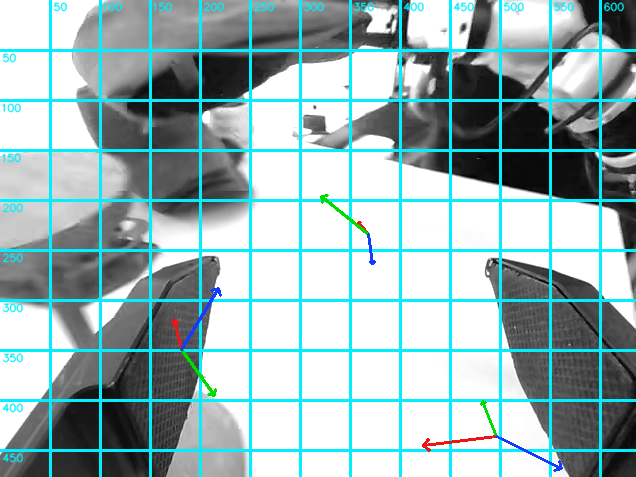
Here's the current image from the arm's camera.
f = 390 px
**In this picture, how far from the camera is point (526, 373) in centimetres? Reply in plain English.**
Point (526, 373) sits about 8.7 centimeters away.

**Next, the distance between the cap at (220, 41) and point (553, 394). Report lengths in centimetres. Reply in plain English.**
It comes to 28.1 centimeters.

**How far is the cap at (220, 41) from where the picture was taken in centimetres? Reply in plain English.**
The cap at (220, 41) sits about 27.1 centimeters away.

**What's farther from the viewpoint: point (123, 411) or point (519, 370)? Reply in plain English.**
Point (519, 370), by depth.

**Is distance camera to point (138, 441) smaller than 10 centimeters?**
yes

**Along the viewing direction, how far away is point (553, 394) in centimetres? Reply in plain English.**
The camera is 7.6 centimeters from point (553, 394).

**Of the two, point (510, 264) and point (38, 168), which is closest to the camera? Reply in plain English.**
Pretty sure it's point (510, 264).

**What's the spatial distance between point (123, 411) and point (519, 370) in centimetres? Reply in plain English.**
My estimate is 8.2 centimeters.

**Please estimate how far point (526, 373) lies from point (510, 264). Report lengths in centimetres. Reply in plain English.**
Around 2.5 centimeters.

